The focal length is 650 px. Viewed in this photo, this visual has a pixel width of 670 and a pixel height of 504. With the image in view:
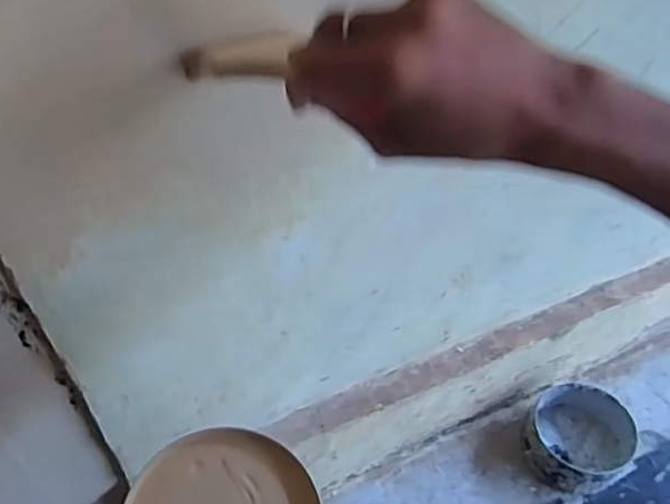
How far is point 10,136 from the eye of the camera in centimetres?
40.1

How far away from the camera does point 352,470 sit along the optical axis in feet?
3.268

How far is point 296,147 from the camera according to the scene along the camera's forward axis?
1.765 feet

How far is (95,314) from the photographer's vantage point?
1.806 ft

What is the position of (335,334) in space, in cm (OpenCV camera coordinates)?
(-0.2, 10.0, 78.2)

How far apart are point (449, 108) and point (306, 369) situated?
1.835 ft

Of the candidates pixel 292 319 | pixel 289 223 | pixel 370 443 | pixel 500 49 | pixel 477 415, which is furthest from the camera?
pixel 477 415

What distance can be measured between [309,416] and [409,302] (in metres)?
0.217

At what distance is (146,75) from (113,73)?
0.069 feet

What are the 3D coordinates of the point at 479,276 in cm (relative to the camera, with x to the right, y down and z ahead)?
(18.2, 3.3, 84.9)

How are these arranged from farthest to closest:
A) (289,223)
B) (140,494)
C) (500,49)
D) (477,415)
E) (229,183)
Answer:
(477,415)
(289,223)
(229,183)
(140,494)
(500,49)

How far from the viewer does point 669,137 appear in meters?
0.307

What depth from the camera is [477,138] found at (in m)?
0.312

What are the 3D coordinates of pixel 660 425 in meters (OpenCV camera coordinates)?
(0.526, 0.284, 1.090)

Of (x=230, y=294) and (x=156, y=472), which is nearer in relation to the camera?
(x=156, y=472)

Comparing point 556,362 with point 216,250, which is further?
point 556,362

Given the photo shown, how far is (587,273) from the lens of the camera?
998mm

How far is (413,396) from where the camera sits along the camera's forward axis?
2.930 feet

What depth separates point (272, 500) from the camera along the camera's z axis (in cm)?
48.1

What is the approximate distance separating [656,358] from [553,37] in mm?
786

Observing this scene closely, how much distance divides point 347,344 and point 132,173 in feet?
1.359

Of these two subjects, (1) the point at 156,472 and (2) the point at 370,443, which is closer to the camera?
(1) the point at 156,472

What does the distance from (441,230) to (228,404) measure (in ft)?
1.063
